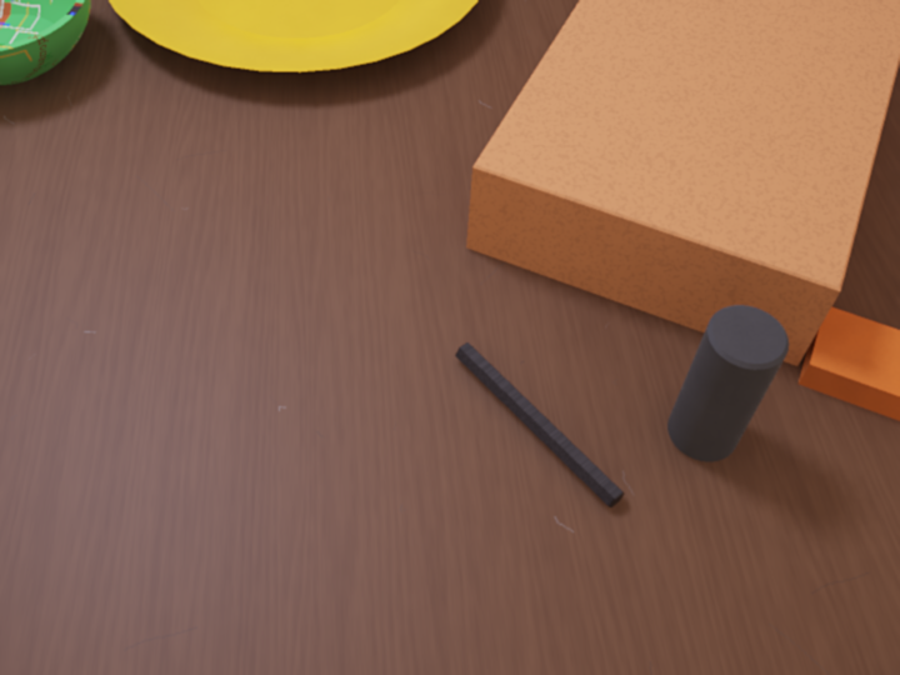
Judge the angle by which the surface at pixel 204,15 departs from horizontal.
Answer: 22 degrees
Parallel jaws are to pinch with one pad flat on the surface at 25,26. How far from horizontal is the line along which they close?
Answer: 90 degrees
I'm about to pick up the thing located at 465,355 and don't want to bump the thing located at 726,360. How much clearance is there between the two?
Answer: 0.027 meters
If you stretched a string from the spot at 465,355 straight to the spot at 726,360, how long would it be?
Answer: 0.093 meters
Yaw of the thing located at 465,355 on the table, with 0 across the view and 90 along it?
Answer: 50 degrees
